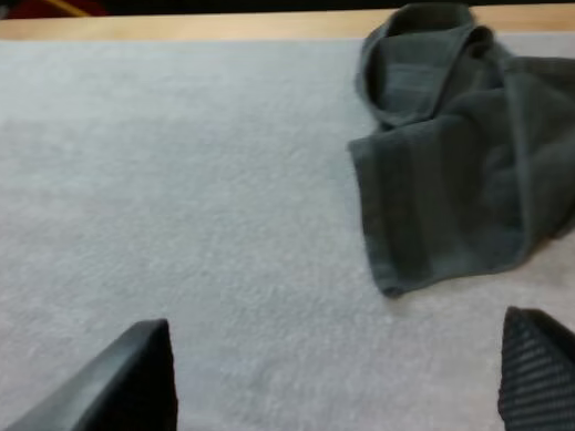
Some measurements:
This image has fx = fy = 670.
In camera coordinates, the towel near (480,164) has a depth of 52.8 cm.
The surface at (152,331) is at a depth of 10.8 cm.
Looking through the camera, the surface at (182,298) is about 55.1 cm away.
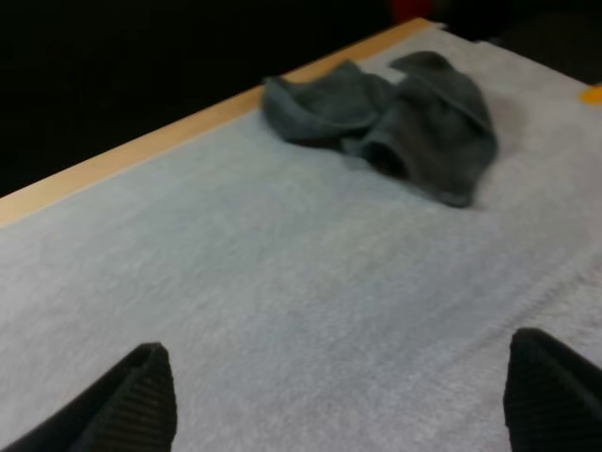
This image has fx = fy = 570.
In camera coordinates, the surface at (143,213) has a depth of 62.0 cm.
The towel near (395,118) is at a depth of 61.2 cm.
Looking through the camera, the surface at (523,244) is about 53.4 cm away.
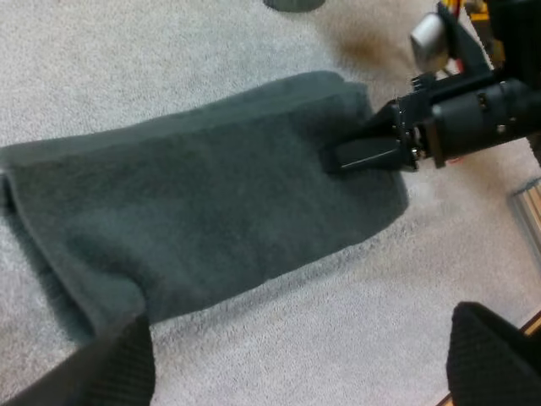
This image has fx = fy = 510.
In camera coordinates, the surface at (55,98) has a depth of 34.9 cm.
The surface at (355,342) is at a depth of 41.8 cm.
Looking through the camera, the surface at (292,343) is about 38.9 cm away.
